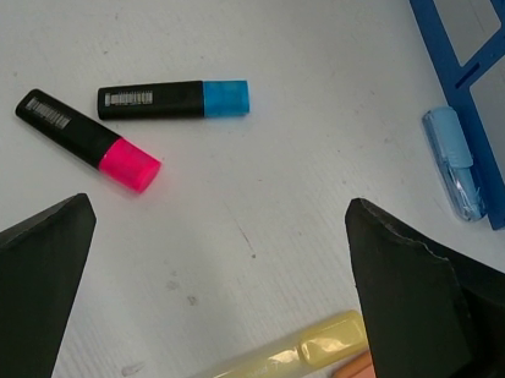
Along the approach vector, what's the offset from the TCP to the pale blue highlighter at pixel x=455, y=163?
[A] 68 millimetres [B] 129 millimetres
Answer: [B] 129 millimetres
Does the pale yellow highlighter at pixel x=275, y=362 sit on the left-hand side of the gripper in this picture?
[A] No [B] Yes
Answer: [A] No
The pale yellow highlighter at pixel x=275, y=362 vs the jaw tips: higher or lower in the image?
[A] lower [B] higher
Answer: [A] lower
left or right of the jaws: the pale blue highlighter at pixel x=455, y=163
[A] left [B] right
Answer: [B] right
